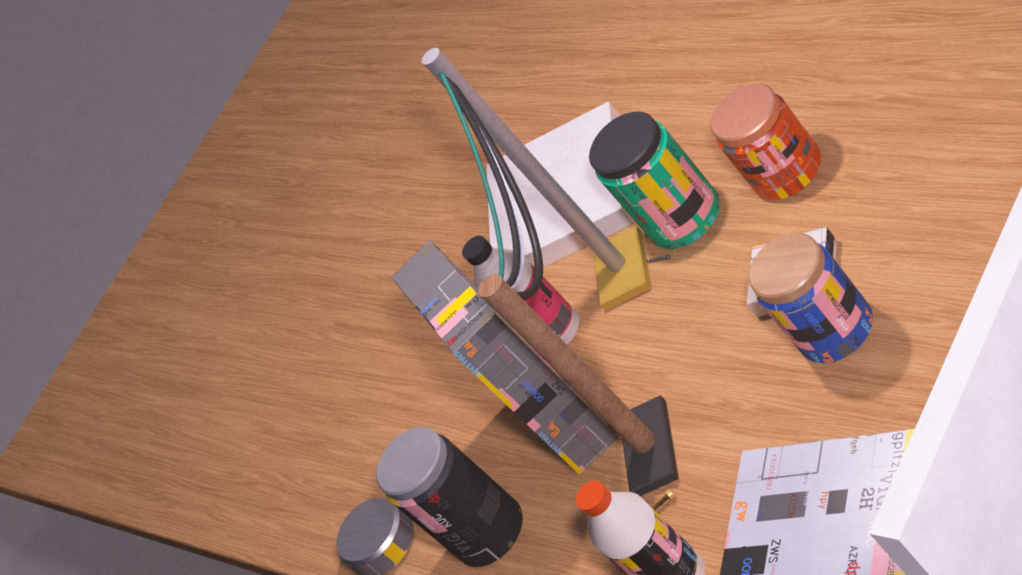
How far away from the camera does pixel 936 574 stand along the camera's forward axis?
3.603ft

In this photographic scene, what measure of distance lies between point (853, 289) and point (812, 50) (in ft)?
1.365

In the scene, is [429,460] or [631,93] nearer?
[429,460]

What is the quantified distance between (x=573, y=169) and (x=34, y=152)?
112.91 inches

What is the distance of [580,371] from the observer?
180.9 centimetres

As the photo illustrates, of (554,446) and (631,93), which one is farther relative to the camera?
(631,93)

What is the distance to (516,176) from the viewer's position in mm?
2258

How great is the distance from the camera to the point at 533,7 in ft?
8.211

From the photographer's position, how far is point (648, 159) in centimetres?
197.4

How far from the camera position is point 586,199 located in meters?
2.157

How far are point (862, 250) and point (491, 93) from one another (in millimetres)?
690

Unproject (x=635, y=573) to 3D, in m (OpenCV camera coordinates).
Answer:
(0.115, 0.264, 1.740)

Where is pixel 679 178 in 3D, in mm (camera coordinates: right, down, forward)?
(179, -116, 2003)

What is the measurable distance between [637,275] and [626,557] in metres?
0.426

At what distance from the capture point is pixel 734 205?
2056mm

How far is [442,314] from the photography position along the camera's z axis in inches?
72.90

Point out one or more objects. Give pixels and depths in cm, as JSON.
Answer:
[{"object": "bolt", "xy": [664, 499], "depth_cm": 185.4}]

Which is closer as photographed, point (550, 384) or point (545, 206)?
point (550, 384)
